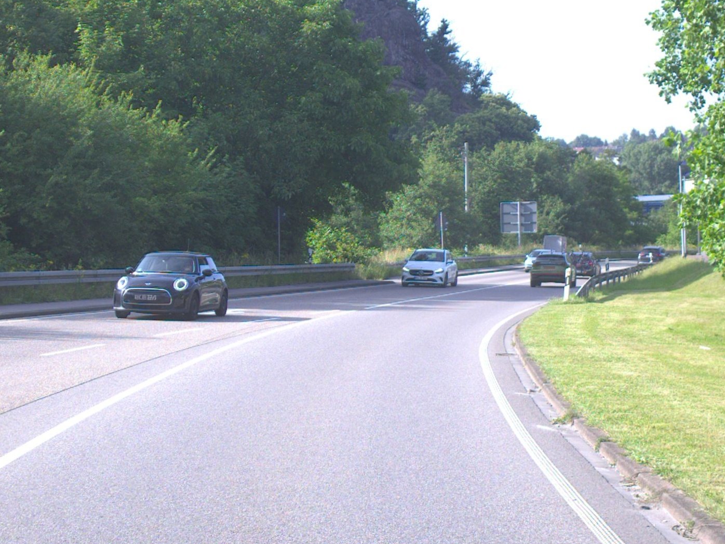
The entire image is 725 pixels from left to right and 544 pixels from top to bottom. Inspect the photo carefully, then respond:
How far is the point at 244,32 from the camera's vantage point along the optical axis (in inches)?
3013

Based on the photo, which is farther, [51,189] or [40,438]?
[51,189]

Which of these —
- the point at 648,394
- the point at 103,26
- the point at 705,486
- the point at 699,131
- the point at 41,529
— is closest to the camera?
the point at 41,529

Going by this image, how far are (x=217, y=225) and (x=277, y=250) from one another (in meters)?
7.36

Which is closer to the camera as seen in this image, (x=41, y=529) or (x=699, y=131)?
(x=41, y=529)

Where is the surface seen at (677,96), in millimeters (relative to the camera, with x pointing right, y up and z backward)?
(5930, 3269, -33664)

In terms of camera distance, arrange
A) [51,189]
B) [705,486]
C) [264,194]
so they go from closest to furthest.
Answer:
[705,486]
[51,189]
[264,194]

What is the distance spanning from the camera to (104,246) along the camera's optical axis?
47.8 metres

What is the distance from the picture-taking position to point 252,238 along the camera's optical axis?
63.2m

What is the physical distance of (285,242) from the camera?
69.2m

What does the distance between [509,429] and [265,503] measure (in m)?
4.98

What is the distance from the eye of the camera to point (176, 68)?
64.0 m

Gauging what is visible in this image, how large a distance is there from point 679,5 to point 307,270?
118 ft

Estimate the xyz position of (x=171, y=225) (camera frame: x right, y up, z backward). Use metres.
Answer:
(-5.65, 1.35, -52.50)

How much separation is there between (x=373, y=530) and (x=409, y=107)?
2430 inches

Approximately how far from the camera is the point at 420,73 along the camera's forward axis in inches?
2729

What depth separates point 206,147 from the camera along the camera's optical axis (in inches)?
2365

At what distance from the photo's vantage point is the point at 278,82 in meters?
71.7

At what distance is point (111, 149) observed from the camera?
47880 mm

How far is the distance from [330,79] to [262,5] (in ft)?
12.2

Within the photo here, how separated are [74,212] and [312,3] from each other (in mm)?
25168

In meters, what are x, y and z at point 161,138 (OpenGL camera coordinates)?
(-6.01, 3.97, -53.08)
